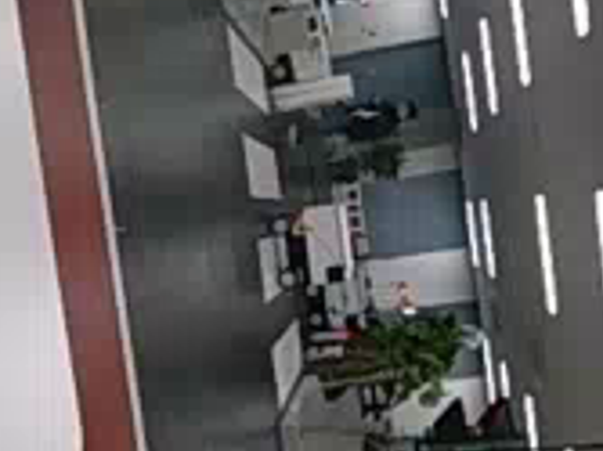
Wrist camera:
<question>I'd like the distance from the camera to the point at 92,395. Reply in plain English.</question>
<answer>It's about 2.70 meters away.</answer>
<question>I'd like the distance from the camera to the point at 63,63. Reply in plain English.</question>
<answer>It's about 2.93 meters away.</answer>
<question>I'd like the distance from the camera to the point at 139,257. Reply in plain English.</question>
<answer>It's about 3.49 meters away.</answer>
